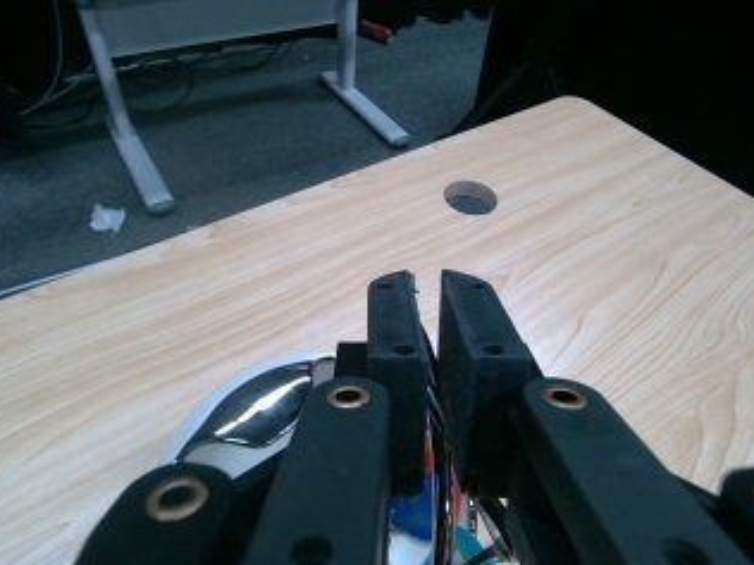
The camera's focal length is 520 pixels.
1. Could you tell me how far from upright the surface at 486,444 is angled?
31 degrees
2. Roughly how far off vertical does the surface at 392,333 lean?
65 degrees
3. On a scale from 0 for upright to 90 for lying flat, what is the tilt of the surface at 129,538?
62 degrees
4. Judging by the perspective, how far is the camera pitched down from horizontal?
48 degrees
